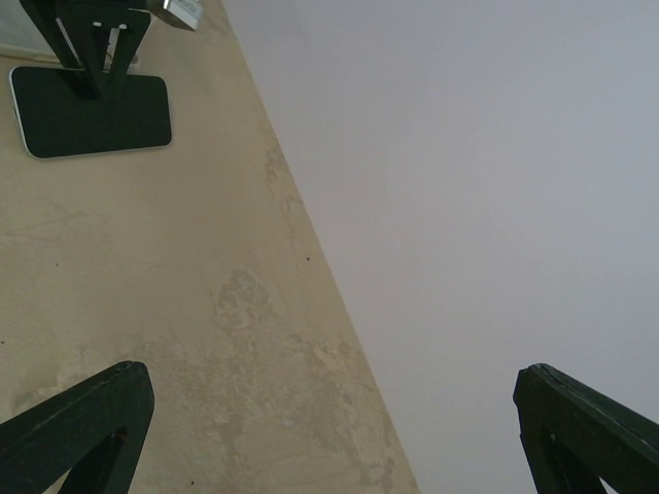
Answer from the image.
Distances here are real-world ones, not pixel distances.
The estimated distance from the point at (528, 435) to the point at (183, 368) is 333 mm.
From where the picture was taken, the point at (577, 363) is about 448 mm away.
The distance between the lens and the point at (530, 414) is 88 mm.
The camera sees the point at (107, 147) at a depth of 372 mm.
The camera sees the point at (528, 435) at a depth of 89 mm.
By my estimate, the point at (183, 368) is 363 mm from the camera.
